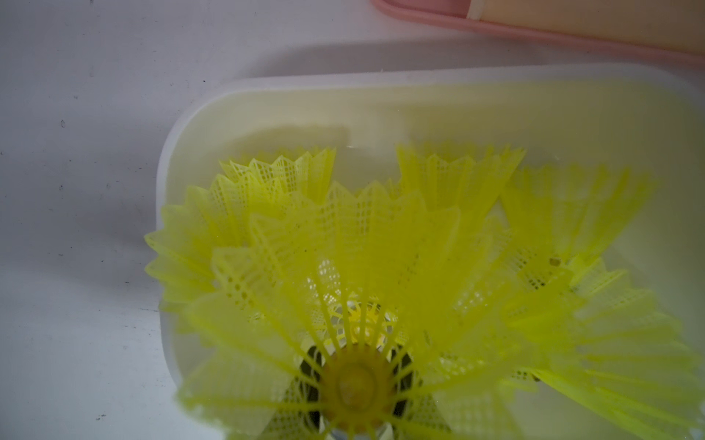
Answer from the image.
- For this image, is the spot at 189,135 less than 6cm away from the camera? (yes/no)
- No
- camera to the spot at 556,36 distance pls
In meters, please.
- 0.138m or so.
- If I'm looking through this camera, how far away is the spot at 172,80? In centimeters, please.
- Around 18.2cm.
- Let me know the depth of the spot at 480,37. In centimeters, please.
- I'd say 15.5cm.
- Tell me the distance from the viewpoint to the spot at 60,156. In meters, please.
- Roughly 0.195m from the viewpoint.
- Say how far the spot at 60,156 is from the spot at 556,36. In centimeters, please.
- It comes to 35.4cm.
